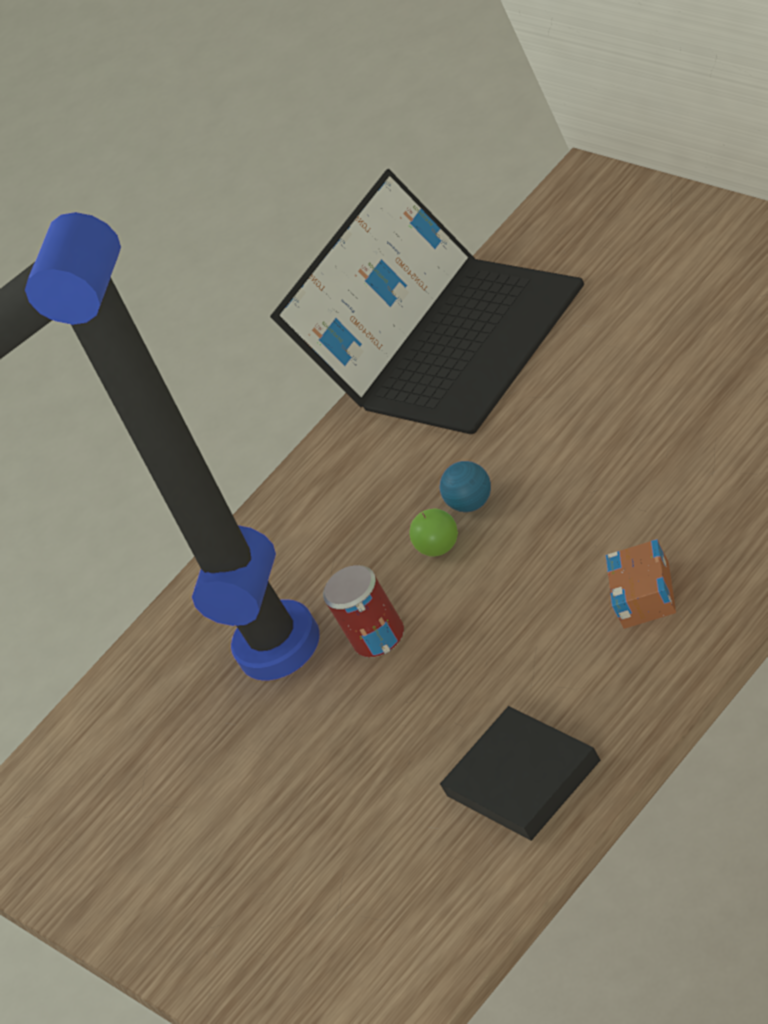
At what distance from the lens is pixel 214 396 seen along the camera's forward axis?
5.83m

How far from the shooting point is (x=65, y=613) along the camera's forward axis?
5.56 meters

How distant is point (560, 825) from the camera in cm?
358.4

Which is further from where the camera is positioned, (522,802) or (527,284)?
(527,284)

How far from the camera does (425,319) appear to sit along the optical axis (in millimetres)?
4321

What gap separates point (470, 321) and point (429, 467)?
275 mm

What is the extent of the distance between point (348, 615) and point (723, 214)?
87.2 centimetres

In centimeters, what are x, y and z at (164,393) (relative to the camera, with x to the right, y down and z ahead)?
(-27.1, -14.6, 364.3)

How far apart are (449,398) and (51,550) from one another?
170.7 cm

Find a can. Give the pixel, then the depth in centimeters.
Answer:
(363,611), 384.2 centimeters

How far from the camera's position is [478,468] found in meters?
3.99

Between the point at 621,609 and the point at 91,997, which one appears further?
the point at 91,997

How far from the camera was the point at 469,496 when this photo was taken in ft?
13.05

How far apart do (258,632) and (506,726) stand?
0.41 meters

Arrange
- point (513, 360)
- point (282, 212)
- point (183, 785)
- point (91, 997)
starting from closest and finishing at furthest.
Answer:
point (183, 785) → point (513, 360) → point (91, 997) → point (282, 212)

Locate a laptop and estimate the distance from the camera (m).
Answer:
[419,314], 4.316 m

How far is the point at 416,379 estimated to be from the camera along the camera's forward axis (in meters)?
4.24

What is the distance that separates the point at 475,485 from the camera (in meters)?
3.98

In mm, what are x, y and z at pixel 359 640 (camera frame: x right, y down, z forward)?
(-32, 169, 3880)
